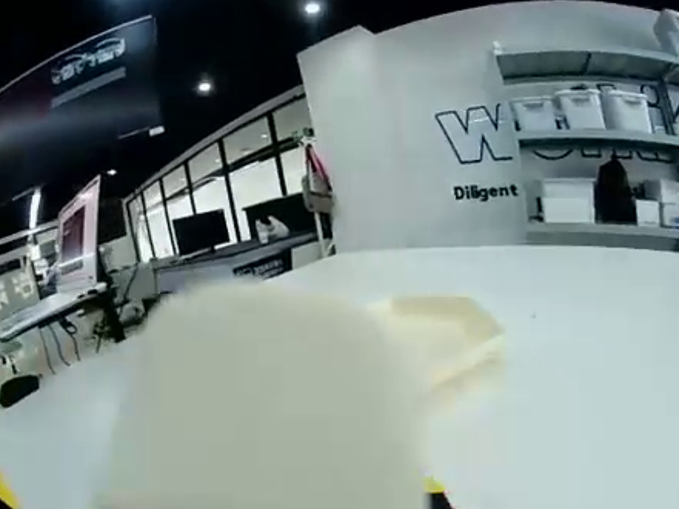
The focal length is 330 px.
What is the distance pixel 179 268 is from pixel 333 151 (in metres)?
1.64

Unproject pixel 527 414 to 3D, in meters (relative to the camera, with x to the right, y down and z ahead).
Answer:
(0.155, 0.118, 0.204)

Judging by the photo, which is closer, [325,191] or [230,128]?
[325,191]

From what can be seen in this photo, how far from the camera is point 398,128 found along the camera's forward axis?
2.49 m

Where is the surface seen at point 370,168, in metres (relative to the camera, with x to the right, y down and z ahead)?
(0.265, -0.725, 2.638)

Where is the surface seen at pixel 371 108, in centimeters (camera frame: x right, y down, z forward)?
(29.1, -122.8, 250.1)

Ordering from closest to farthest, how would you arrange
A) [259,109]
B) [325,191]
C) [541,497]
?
[541,497] → [325,191] → [259,109]

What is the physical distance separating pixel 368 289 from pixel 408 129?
2.35m

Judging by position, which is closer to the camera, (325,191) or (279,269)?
(279,269)

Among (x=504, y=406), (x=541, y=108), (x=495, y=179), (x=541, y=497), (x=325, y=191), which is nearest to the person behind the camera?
(x=541, y=497)

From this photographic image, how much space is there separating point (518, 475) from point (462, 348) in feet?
0.58

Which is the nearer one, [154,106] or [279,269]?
[154,106]

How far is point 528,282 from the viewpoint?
532mm

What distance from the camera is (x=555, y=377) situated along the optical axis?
241mm

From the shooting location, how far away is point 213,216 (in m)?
2.90

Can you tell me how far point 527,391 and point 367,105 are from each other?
2.66 meters

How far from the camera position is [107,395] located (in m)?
0.32

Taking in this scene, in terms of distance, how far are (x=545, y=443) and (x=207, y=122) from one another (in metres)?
5.08

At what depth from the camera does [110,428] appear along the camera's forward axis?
0.25 m

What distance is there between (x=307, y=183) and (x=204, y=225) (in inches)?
40.69

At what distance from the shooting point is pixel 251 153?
4083 mm

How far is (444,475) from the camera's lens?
164mm

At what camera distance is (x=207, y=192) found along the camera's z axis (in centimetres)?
462.6
